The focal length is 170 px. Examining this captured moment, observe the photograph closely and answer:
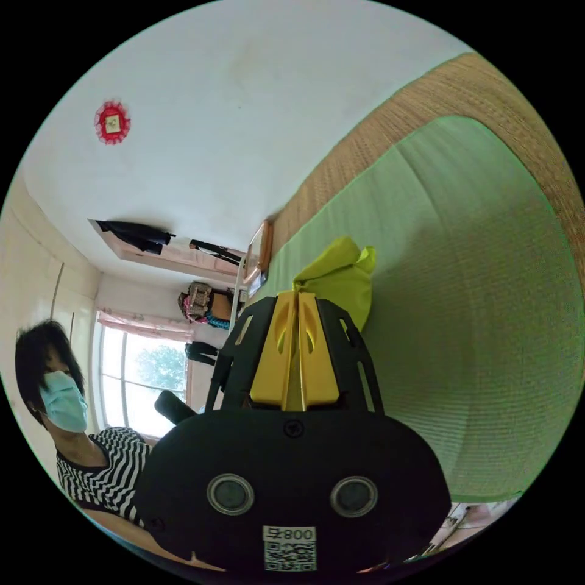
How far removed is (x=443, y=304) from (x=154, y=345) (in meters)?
3.352

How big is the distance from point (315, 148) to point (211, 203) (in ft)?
1.942

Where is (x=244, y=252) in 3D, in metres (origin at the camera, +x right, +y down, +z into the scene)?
(-0.409, -0.361, 1.288)

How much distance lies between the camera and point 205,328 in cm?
256.8

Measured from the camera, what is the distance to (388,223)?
27.6cm

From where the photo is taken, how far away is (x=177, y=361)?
2382 mm

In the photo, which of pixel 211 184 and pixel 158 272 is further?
pixel 158 272

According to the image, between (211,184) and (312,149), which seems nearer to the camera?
(312,149)

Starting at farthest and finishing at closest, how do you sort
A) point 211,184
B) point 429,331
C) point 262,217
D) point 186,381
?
point 186,381, point 262,217, point 211,184, point 429,331

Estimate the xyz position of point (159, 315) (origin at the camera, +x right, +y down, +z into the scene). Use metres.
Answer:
(-2.103, 0.266, 2.163)

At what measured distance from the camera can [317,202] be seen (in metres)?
0.519

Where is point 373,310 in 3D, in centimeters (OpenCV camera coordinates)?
(13.5, 2.1, 28.2)

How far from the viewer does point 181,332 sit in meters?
2.317

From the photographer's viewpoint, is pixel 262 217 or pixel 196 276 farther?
pixel 196 276

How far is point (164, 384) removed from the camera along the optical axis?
2.206m

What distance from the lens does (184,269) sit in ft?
5.714

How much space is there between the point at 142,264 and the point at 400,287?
2339mm

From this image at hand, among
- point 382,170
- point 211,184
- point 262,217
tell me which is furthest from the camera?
point 262,217

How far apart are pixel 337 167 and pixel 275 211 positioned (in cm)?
47.2

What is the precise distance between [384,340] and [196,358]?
9.478 feet

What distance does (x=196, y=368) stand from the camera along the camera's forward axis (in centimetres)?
242.9

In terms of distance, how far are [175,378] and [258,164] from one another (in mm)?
3212

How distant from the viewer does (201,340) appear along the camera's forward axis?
250.8 centimetres
